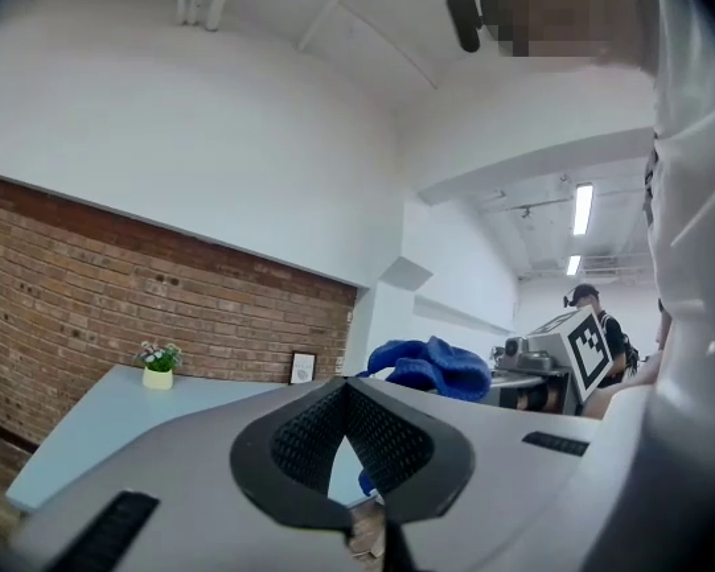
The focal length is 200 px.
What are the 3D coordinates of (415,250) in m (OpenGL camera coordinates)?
(0.378, 0.229, -1.262)

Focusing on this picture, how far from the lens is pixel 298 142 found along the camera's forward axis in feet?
3.17

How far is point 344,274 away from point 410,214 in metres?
0.59

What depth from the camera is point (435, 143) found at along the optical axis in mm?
1240

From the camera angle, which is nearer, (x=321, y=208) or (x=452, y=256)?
(x=321, y=208)

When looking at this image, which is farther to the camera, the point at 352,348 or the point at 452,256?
the point at 452,256

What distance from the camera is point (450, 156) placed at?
1.14 metres

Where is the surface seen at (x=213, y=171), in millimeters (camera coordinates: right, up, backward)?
(-651, 528, -699)

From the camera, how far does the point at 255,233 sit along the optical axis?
844 mm

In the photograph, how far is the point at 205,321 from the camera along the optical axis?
805 mm

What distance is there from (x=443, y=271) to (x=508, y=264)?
3273 millimetres

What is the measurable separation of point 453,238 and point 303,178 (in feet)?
5.93

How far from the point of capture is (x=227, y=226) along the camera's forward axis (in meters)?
0.76

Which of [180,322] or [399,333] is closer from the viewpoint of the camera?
[180,322]

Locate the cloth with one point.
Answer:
(431, 363)

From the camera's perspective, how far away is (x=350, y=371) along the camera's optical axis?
1255mm

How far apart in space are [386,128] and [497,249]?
10.240ft

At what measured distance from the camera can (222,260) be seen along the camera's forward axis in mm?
862
